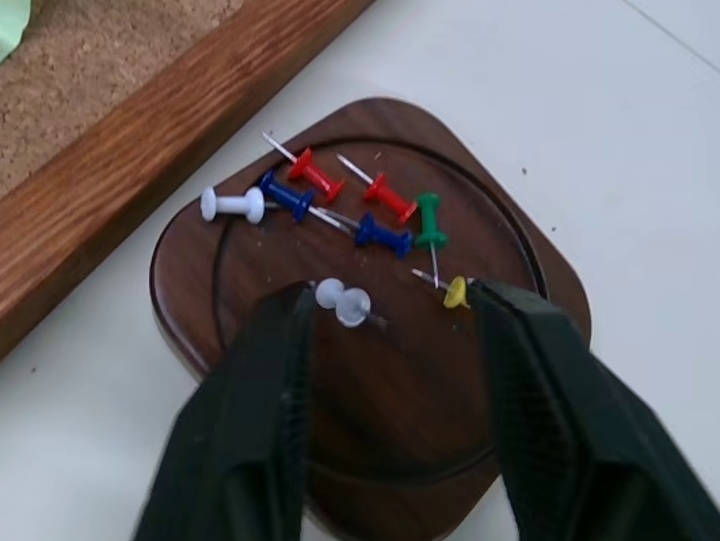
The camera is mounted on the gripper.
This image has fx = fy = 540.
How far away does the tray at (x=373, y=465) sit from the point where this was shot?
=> ~11.4 centimetres
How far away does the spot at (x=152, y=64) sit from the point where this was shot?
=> ~12.4 centimetres
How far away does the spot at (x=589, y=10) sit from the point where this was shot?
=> ~20.6 centimetres
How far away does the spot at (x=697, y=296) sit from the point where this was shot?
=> ~17.6 centimetres
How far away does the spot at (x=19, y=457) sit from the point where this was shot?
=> ~10.0 centimetres
